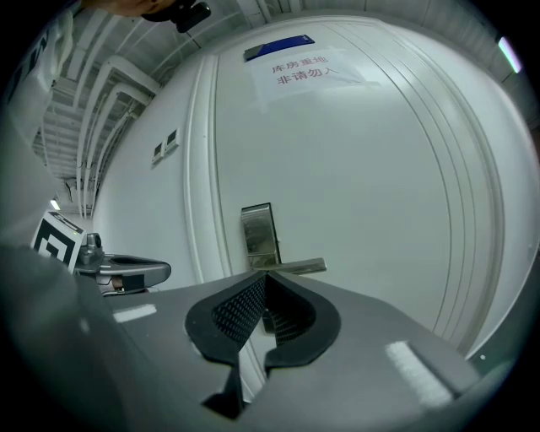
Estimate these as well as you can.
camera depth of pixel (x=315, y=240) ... 23.3 centimetres
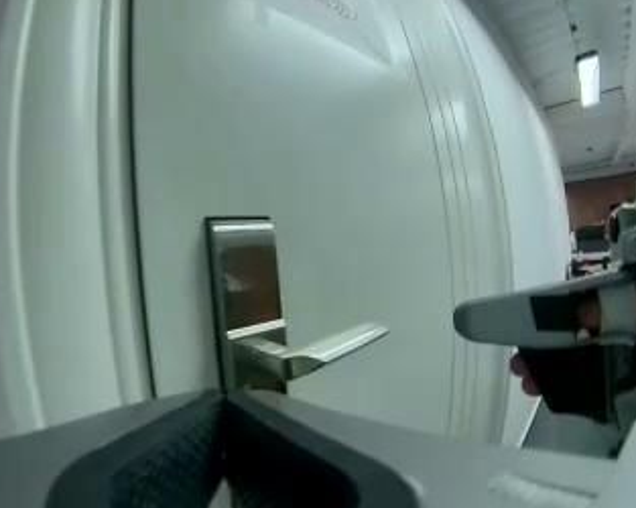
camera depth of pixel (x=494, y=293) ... 77.7 centimetres
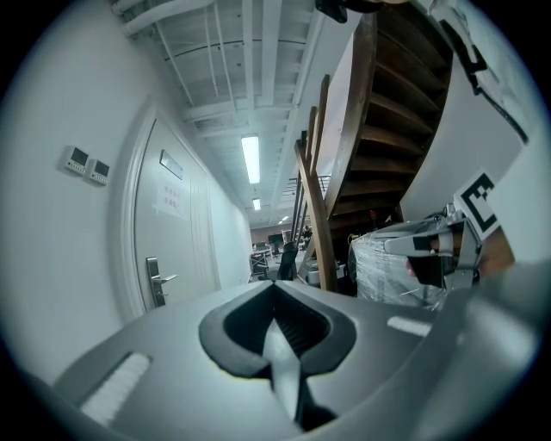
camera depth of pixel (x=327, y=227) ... 129.0 centimetres
